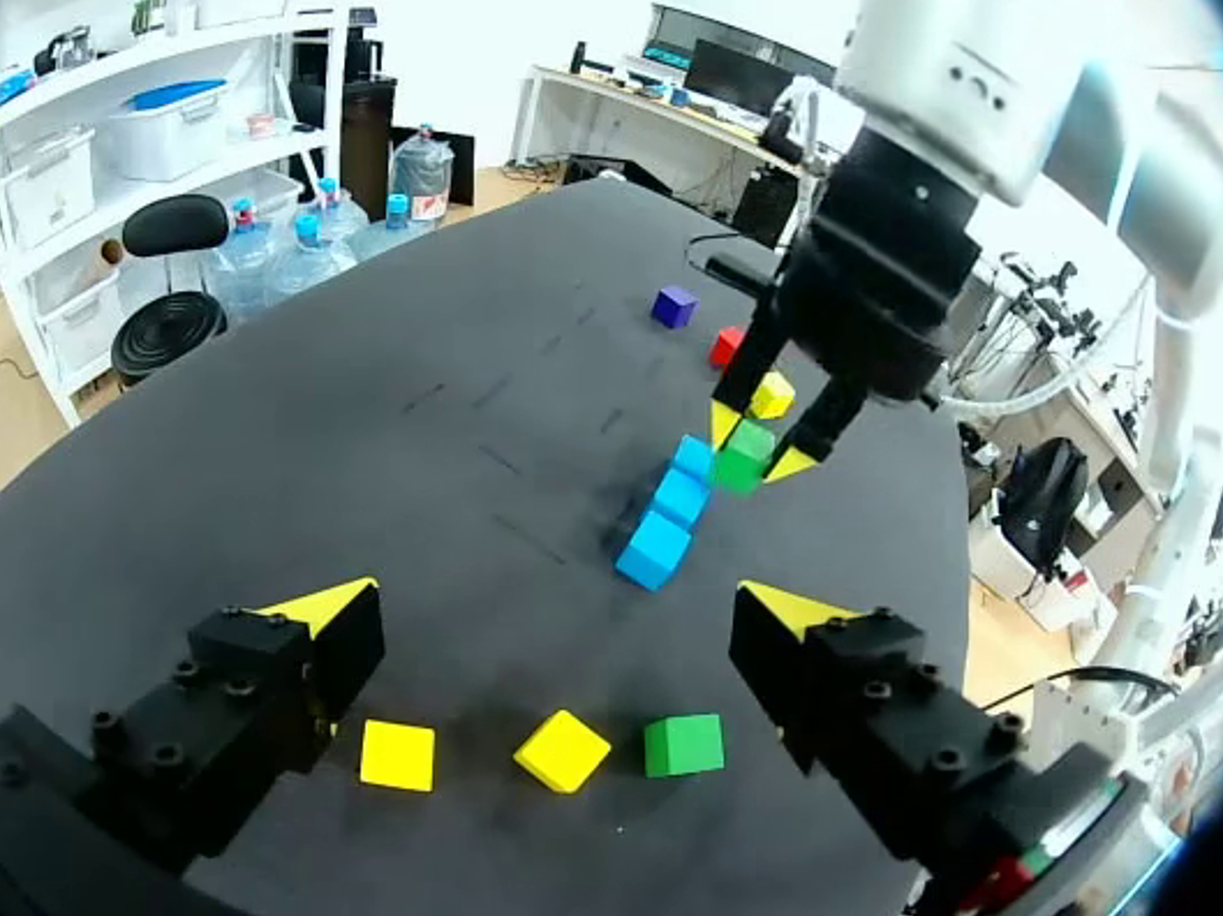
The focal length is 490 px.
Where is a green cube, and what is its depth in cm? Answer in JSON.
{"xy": [685, 745], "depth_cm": 18.5}
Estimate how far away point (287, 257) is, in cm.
107.4
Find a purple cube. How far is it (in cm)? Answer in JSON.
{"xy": [676, 306], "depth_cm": 46.4}
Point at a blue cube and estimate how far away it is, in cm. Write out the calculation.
Location: (655, 551)
Opposite edges: (635, 582), (672, 523)
Span in pixels = √((672 − 635)² + (582 − 523)²) = 70 px
Actual span ≈ 4.1 cm
Depth = focal length × actual span ÷ span in pixels = 490 × 4.1 ÷ 70 = 28.7 cm
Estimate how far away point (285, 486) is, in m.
0.269
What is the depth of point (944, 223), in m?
0.123
